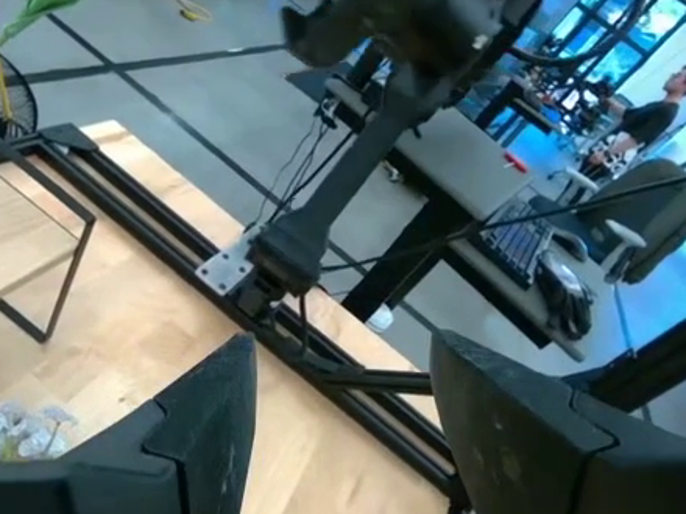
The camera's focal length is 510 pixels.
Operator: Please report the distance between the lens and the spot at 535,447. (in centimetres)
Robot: 7.0 cm, roughly.
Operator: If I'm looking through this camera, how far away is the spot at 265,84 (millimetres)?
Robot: It's roughly 3648 mm from the lens.
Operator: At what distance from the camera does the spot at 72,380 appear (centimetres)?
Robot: Its depth is about 47.7 cm.
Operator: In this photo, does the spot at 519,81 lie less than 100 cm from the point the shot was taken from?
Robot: no
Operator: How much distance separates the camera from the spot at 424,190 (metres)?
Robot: Roughly 1.117 m.
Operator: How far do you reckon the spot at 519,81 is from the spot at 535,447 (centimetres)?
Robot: I get 372.9 cm.
